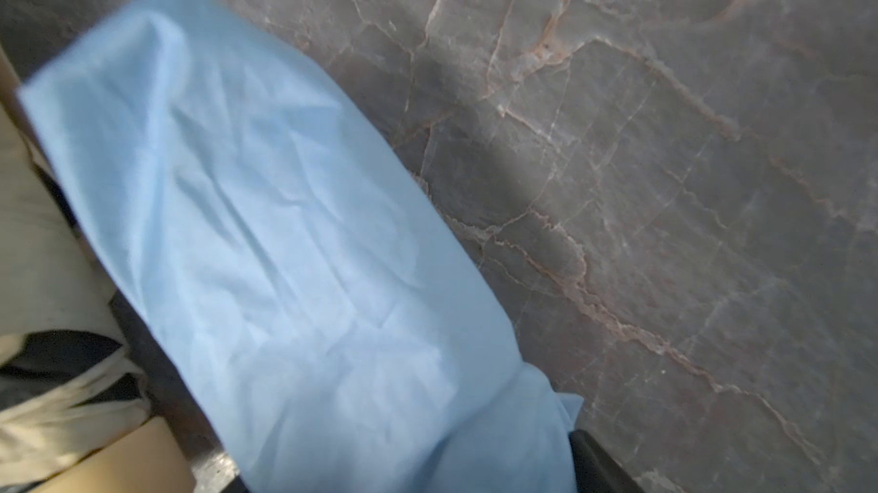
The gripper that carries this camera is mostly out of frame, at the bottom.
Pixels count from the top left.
[request] How far are you from the blue fabric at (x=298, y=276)? Measure from the fingertips. (in m) Leave out the unit.
[reply] 0.067
